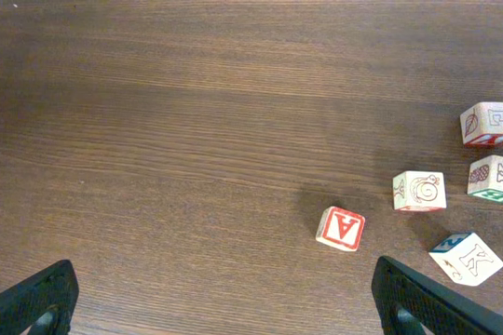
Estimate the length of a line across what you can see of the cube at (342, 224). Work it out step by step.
Actual size ~ 3.4 cm
Edges: (334, 248), (347, 210)
Apparent size = sqrt((347 - 334)**2 + (248 - 210)**2) = 40 px
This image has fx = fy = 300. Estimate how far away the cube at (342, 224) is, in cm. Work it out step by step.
Depth = focal length * actual size / apparent size = 300 * 3.4 / 40 = 25.5 cm
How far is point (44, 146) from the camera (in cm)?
34.7
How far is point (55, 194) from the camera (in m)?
0.328
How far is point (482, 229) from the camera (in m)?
0.273
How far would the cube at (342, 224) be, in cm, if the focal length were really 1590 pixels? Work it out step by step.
Depth = focal length * actual size / apparent size = 1590 * 3.4 / 40 = 135.2 cm
